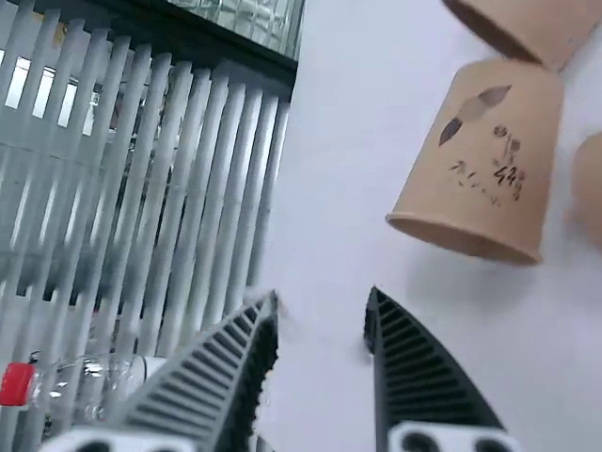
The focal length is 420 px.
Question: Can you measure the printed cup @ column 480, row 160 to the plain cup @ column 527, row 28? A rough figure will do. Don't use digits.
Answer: sixty-one millimetres

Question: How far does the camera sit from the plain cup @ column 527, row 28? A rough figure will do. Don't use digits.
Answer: one hundred eighty-six millimetres

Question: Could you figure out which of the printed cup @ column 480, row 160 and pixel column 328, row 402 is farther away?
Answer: pixel column 328, row 402

